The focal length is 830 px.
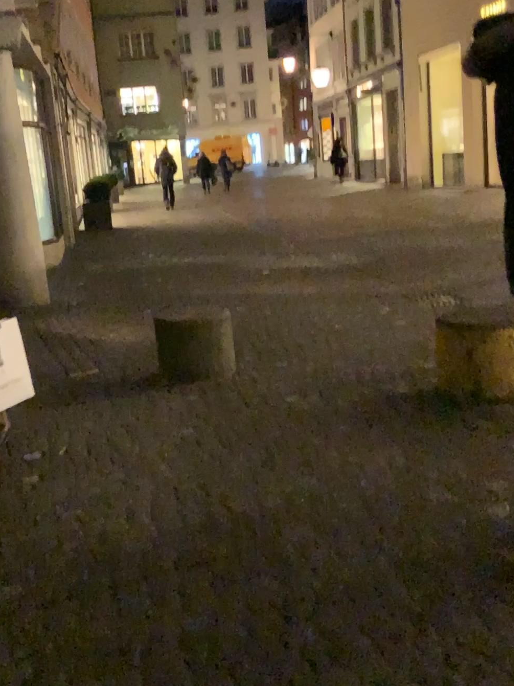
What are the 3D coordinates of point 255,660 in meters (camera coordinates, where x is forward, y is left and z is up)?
(2.14, 0.01, -0.80)

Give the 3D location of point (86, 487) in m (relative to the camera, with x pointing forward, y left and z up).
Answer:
(3.42, 0.70, -0.60)

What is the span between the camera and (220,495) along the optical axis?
3.21 meters

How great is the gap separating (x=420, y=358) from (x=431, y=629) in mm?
2770

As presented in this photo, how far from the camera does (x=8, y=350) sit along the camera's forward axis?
400cm

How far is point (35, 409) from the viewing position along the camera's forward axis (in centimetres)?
470

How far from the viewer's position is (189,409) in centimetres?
437

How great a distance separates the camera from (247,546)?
9.09 ft

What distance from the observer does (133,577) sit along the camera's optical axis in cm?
263

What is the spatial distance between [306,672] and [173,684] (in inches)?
12.9

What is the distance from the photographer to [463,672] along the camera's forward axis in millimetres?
2032

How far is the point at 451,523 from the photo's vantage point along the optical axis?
2820mm

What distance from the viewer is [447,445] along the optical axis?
3.55 m

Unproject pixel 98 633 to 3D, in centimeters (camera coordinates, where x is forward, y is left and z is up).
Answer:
(234, 44, -81)
